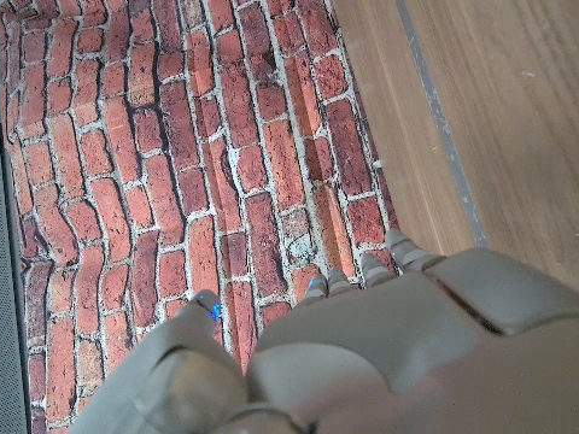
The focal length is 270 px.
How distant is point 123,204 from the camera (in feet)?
2.039

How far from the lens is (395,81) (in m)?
0.336

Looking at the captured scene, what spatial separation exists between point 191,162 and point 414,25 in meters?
0.477

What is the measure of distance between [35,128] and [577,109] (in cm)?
90.2

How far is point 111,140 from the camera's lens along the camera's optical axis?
624 millimetres

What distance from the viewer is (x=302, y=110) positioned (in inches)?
22.40

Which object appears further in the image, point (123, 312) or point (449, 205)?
point (123, 312)

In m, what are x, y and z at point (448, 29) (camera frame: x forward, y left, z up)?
(0.203, -0.123, 0.132)

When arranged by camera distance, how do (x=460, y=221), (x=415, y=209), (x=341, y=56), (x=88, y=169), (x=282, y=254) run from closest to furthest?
(x=460, y=221), (x=415, y=209), (x=282, y=254), (x=341, y=56), (x=88, y=169)

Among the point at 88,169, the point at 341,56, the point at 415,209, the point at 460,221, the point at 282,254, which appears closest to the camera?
the point at 460,221

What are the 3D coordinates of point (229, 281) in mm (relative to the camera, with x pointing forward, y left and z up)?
(537, 116, -118)

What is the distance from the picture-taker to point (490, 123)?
180 millimetres

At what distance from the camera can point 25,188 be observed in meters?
0.654

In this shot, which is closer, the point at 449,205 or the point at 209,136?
the point at 449,205

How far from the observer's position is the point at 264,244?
0.532 metres

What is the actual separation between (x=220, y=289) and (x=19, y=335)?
1209mm

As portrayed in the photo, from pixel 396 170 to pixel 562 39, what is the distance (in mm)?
311

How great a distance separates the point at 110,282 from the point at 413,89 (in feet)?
2.131

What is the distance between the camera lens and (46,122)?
0.652m

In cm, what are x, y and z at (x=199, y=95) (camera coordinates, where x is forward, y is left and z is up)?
(60.9, 19.5, 24.4)

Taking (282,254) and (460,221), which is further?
(282,254)

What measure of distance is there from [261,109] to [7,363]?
4.603 feet

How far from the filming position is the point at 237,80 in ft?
1.980
